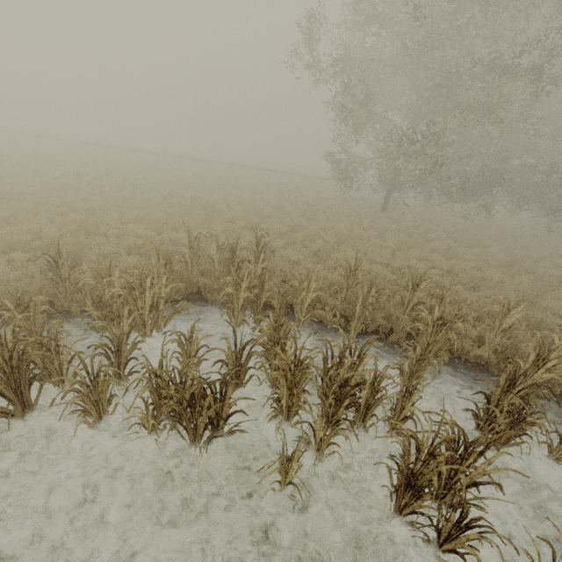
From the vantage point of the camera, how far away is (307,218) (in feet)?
52.7

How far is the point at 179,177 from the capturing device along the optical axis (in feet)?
70.5

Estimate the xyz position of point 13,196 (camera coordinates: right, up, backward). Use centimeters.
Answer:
(-1126, 357, -1183)

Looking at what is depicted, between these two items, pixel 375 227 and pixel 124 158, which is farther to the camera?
pixel 124 158

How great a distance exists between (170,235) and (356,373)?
8.77 metres

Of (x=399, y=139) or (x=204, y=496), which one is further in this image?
(x=399, y=139)

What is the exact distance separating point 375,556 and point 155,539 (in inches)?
108

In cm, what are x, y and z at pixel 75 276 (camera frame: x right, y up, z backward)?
(-507, 12, -692)

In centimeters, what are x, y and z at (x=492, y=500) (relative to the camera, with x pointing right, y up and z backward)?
(315, -328, -419)

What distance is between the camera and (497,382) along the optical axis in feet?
20.2

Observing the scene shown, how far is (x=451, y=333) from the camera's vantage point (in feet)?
16.6

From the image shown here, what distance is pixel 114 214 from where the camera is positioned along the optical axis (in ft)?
36.8

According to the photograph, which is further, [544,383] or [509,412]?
[544,383]

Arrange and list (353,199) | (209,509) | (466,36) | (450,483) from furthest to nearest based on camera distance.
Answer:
(353,199) > (466,36) > (209,509) > (450,483)

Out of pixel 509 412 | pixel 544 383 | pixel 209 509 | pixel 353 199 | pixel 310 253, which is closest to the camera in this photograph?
pixel 209 509

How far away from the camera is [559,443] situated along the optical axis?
4578 mm

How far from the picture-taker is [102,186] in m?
15.5

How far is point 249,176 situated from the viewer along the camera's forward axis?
28953 millimetres

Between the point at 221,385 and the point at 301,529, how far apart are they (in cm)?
218

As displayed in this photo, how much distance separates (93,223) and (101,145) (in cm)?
2920

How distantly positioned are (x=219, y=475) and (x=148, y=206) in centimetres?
1208

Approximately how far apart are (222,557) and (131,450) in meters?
1.95

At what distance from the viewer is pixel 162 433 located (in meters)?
4.55
